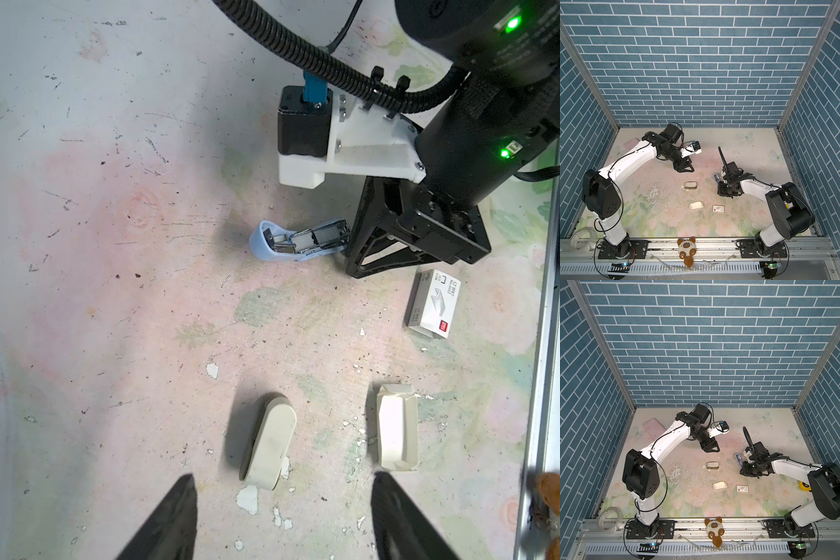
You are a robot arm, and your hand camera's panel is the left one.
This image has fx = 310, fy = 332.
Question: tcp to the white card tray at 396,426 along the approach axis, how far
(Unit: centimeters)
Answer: 13.9 cm

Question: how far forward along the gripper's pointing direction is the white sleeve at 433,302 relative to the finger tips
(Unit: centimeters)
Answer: 19.5 cm

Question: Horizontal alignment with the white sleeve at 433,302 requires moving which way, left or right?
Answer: Right

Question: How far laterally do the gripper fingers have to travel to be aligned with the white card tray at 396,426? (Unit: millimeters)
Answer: 102 mm right

